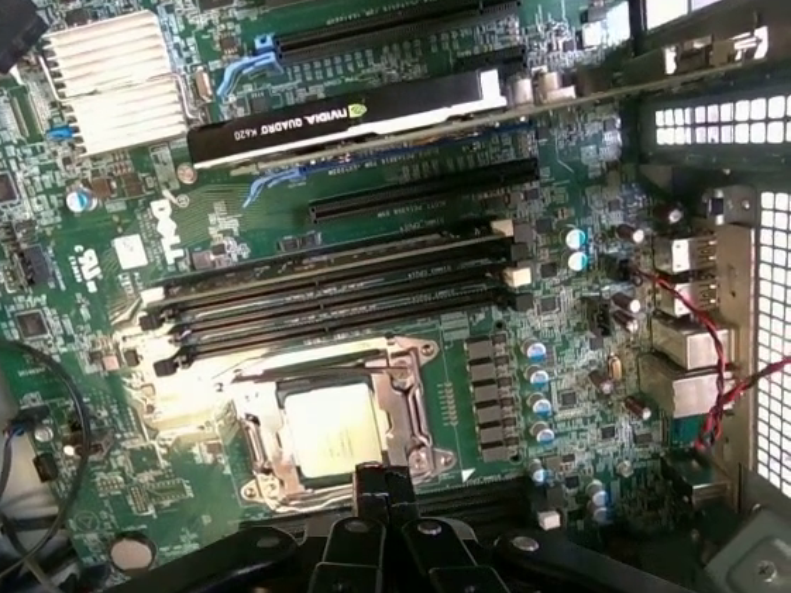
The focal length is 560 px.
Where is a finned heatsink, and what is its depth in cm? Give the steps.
Position in the image: (112, 78)
Endpoints: (99, 21), (130, 147)
Size in the image = sqrt((130 - 99)^2 + (147 - 21)^2) = 130 px
Actual size ≈ 4.5 cm
Depth = focal length * actual size / size in the image = 560 * 4.5 / 130 = 19.4 cm
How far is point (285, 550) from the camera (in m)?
0.099
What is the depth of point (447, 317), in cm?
23.9
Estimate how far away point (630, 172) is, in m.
0.221
